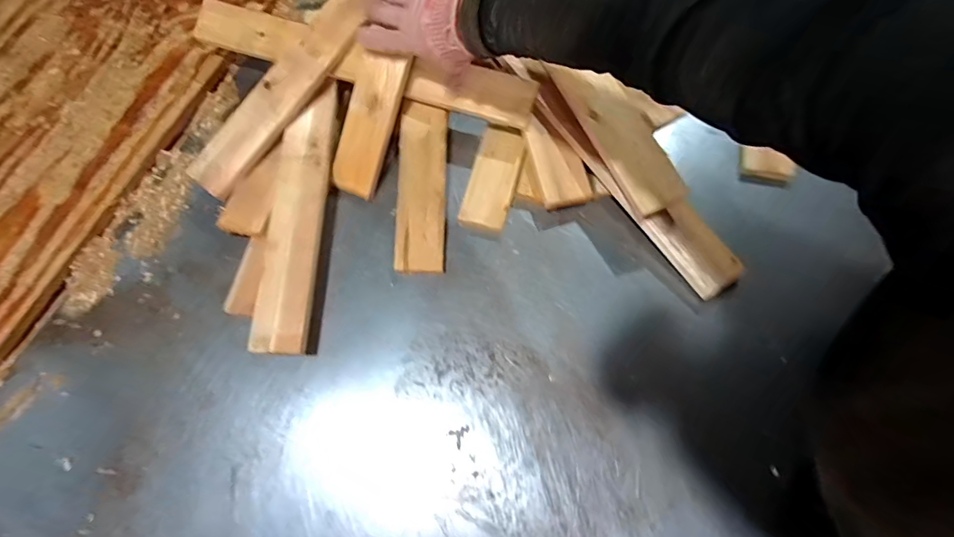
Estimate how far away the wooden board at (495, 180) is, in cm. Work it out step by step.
Endpoints: (509, 128), (478, 232)
Physical span ~ 14.3 cm
Apparent span = sqrt((509 - 478)**2 + (232 - 128)**2) = 109 px
Focal length ~ 430 px
Depth = focal length * physical span / apparent span = 430 * 14.3 / 109 = 56.4 cm
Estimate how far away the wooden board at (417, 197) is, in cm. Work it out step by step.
Endpoints: (423, 104), (418, 272)
Physical span ~ 21.7 cm
Apparent span = sqrt((423 - 418)**2 + (272 - 104)**2) = 168 px
Depth = focal length * physical span / apparent span = 430 * 21.7 / 168 = 55.5 cm
